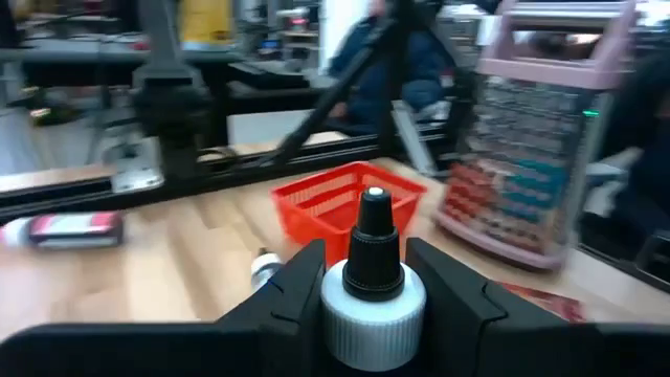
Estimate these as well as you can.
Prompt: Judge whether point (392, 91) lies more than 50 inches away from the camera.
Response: Nope.

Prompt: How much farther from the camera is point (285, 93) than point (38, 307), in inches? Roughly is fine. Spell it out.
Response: Twenty-three inches.

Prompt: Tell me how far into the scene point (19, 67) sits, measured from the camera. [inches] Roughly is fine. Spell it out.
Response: Twenty-four inches.

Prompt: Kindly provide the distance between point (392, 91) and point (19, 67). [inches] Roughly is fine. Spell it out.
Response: Twenty-seven inches.

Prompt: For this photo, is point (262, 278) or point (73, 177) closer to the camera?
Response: Point (262, 278).

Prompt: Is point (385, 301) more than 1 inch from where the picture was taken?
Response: Yep.

